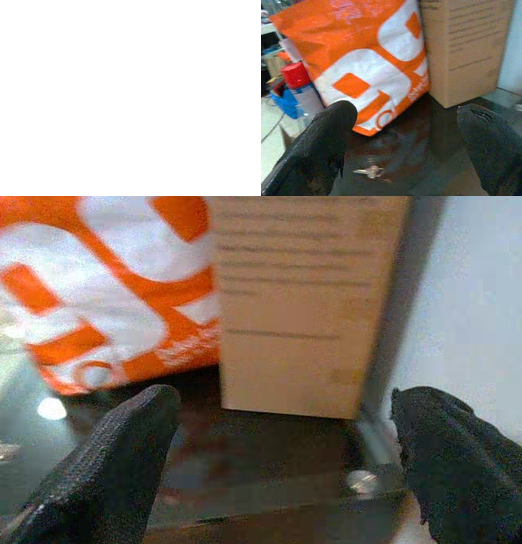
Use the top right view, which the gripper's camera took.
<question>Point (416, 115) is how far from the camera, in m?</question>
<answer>0.484 metres</answer>
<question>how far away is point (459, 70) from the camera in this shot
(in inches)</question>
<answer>16.5 inches</answer>
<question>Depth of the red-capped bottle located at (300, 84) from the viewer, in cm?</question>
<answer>43.6 centimetres</answer>
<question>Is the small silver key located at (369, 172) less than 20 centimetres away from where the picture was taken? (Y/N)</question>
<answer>N</answer>
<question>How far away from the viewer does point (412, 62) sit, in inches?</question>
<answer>16.6 inches</answer>
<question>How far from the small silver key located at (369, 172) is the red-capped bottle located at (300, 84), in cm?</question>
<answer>29.0 centimetres</answer>
